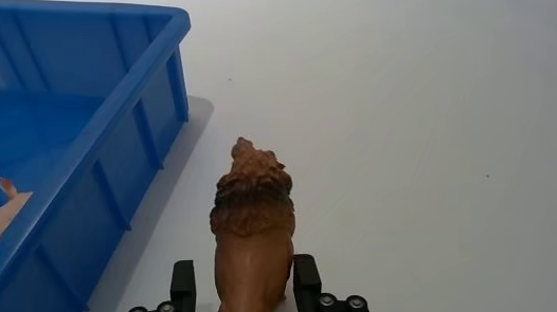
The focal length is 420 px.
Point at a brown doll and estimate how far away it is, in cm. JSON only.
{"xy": [251, 216], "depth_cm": 15.9}
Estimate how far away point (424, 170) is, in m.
0.247
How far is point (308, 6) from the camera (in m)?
0.392
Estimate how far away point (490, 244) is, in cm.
20.8
